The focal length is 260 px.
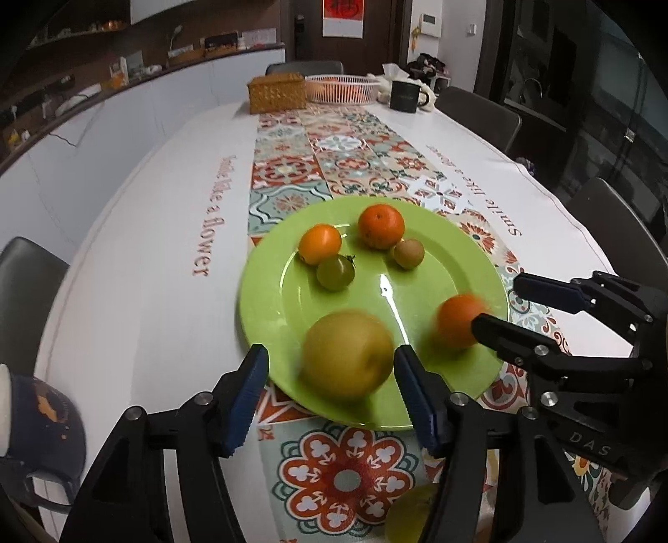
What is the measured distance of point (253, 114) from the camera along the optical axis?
1.865ft

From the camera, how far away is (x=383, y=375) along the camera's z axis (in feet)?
0.41

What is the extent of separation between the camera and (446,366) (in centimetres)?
15.6

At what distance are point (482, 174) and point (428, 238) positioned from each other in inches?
10.70

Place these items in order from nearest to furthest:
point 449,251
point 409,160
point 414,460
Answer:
point 414,460
point 449,251
point 409,160

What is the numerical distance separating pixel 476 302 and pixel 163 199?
15.70 inches

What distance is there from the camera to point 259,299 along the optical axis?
180 mm

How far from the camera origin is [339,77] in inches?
27.37

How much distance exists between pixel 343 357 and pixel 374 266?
116 mm

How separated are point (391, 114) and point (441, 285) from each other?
1.974 feet

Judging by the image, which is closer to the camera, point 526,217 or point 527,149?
point 526,217

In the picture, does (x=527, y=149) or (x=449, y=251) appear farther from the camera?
(x=527, y=149)

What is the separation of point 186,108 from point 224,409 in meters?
1.89

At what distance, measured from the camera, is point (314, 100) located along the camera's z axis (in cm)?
64.1

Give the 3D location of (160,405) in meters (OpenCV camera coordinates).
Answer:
(-0.125, 0.089, 0.142)

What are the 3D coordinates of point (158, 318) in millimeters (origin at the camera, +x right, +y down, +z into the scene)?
(-151, 30, 187)

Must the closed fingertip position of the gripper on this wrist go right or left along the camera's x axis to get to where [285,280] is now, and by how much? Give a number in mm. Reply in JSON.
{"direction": "left", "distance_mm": 35}

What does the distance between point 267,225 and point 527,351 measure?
249 millimetres

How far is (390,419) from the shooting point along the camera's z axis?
0.422 ft

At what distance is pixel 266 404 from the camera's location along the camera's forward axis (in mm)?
152

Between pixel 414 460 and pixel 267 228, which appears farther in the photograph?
pixel 267 228

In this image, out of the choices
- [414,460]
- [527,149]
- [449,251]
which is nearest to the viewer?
[414,460]

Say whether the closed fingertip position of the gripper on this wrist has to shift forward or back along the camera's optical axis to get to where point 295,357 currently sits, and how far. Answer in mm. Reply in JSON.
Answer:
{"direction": "forward", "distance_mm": 26}

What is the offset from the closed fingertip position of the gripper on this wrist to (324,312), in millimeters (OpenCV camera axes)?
(-5, -14, 60)

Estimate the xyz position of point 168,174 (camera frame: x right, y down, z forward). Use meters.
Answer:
(-0.289, -0.195, 0.359)

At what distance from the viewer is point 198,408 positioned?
0.07m

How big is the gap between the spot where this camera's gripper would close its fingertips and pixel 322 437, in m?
0.06
